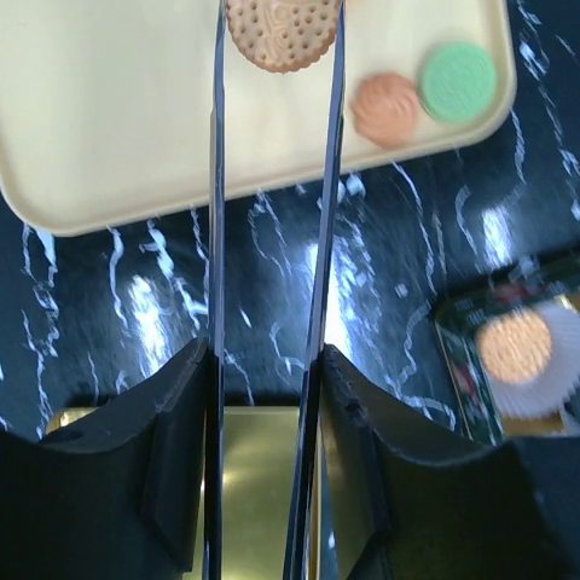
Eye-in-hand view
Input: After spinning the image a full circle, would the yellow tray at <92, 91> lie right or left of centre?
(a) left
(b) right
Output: (a)
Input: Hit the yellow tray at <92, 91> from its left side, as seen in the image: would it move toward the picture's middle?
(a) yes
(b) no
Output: (a)
